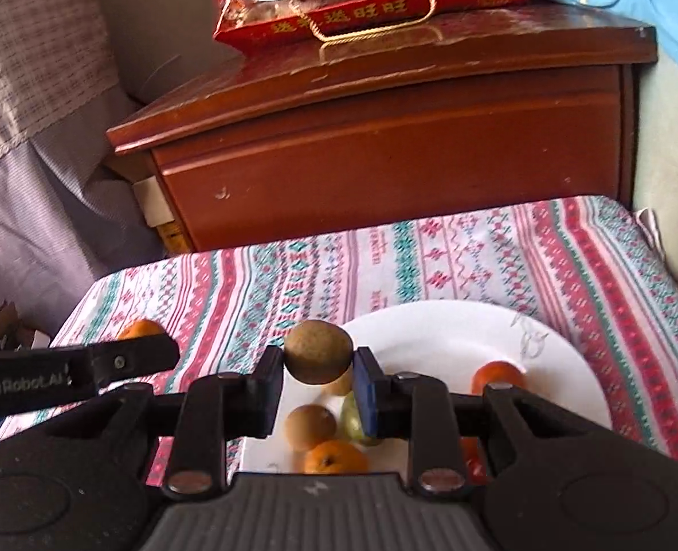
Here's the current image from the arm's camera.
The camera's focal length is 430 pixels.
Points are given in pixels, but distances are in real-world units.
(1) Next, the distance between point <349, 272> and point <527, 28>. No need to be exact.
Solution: 24 cm
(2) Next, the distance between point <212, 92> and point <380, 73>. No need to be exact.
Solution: 14 cm
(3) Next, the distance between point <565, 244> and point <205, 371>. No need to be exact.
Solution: 30 cm
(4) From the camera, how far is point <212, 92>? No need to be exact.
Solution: 33 cm
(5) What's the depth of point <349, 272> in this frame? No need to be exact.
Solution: 36 cm
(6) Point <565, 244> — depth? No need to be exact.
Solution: 31 cm
